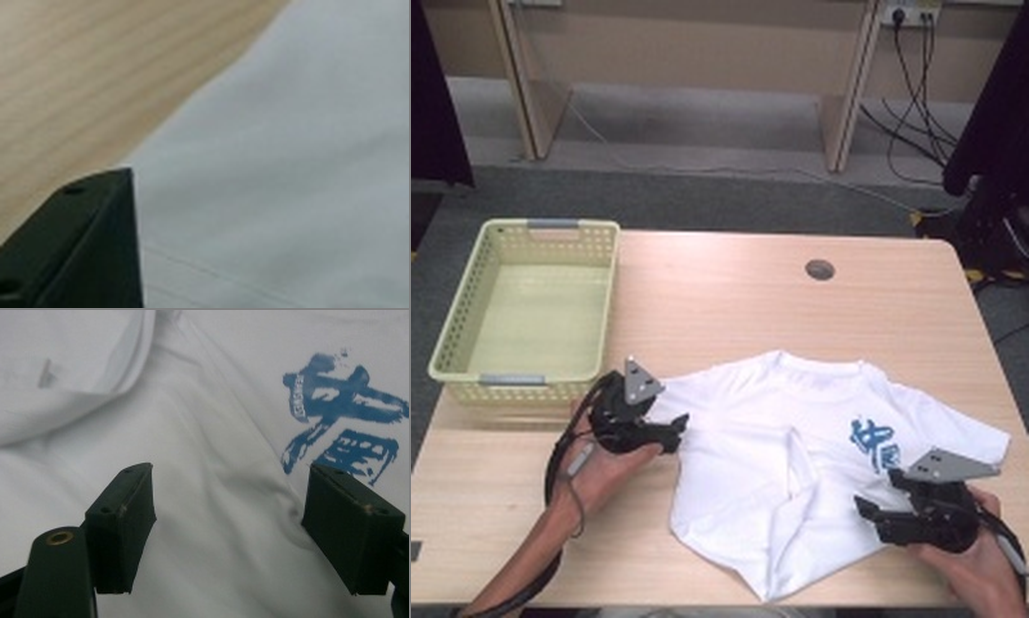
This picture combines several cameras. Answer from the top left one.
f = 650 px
In three-dimensional space, how far apart are point x=1, y=186 and point x=183, y=210? (Unit: millimetres) Return JSON.
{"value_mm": 45}

Does point x=162, y=13 or point x=183, y=210 sit farther from the camera? Return JSON.
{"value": "point x=162, y=13"}

Need depth of point x=4, y=174 from the camera. (Unit: millimetres) Return JSON.
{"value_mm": 163}

So how far is point x=4, y=174 from point x=153, y=300? (Unit: millimetres) Return JSON.
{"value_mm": 51}

How much farther from the viewer is point x=156, y=10 than point x=153, y=300? (Unit: millimetres) Return JSON.
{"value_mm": 48}

Which sits in front relative to the camera, point x=1, y=186 or point x=398, y=258? Return JSON.
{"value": "point x=398, y=258"}

Kindly provide the distance between point x=162, y=13 and point x=156, y=10. (Unit: millimetres) Return JSON.
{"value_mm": 2}

